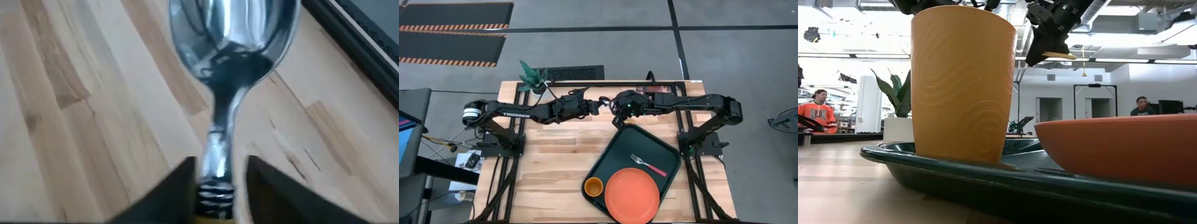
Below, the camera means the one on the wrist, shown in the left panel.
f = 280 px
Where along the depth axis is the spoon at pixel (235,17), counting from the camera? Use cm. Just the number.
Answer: 9.8
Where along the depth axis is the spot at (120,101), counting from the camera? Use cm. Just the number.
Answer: 34.6
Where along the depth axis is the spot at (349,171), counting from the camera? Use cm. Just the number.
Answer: 30.9
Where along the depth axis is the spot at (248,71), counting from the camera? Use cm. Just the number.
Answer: 10.1
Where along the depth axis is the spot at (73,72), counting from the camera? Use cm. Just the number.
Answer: 36.3
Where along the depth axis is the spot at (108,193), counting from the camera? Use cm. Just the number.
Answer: 30.0
